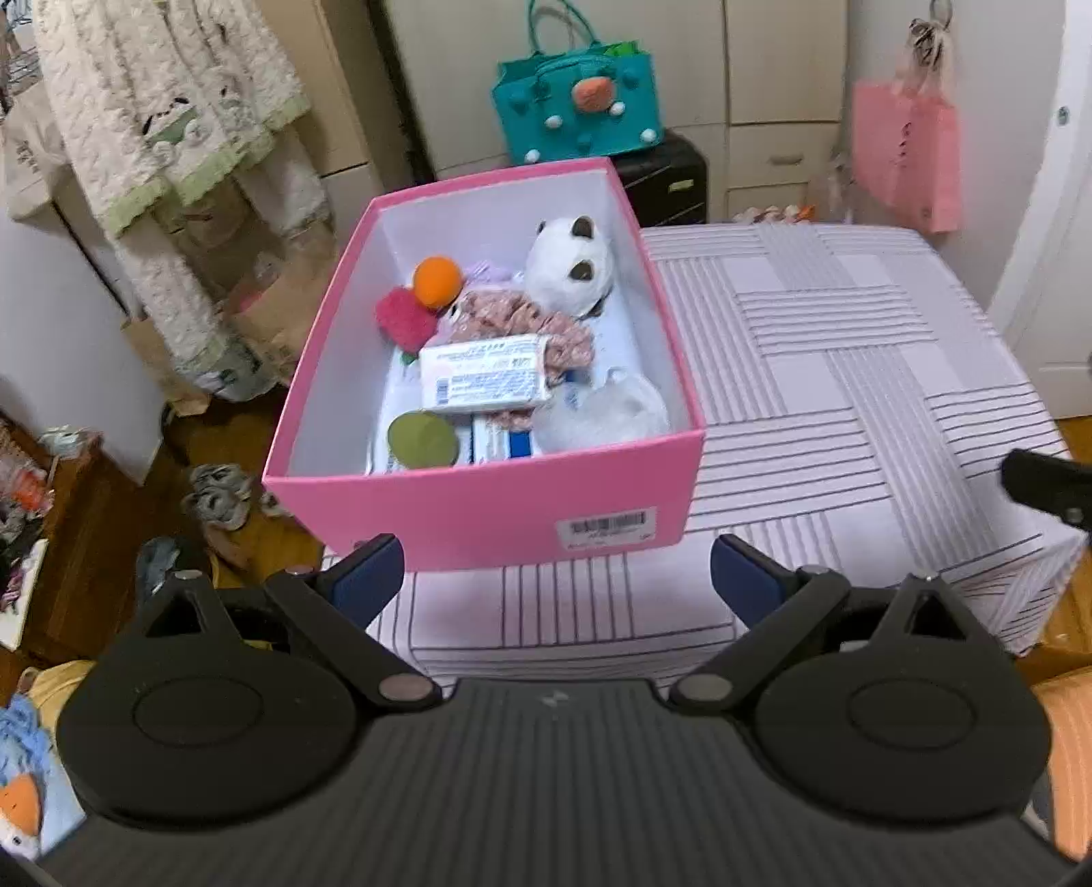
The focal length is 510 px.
<question>gripper aperture needed for the white packet (centimeters)? A rough figure will do.</question>
<answer>4 centimeters</answer>
<question>Please tell me the depth of the orange ball as seen from the camera. Measure in centimeters. A rough figure will do.</question>
<answer>38 centimeters</answer>
<question>Estimate the distance that separates the floral scrunchie at (526, 325) and the white packet at (485, 376). Measure in centimeters. A rough figure will do.</question>
<answer>5 centimeters</answer>
<question>Which one is more distant from the lens: the pink box or the white packet?</question>
<answer>the white packet</answer>
